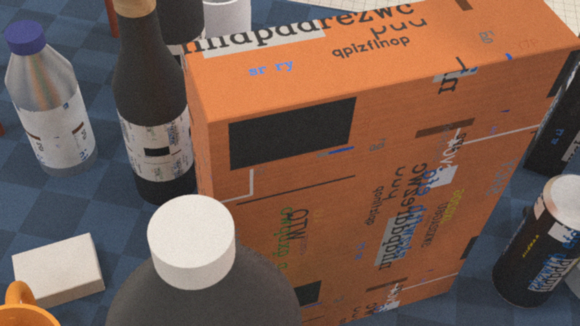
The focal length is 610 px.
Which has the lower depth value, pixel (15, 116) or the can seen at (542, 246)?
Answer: The can seen at (542, 246) sits closer.
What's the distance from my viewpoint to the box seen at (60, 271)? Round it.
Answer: Looks like 52 centimetres.
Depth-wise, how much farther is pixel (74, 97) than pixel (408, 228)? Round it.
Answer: 12 centimetres behind.
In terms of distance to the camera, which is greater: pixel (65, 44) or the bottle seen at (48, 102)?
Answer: The more distant is pixel (65, 44).
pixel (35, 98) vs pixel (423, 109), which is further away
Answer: Pixel (35, 98), by depth.
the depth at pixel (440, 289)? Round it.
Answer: Depth: 54 centimetres.
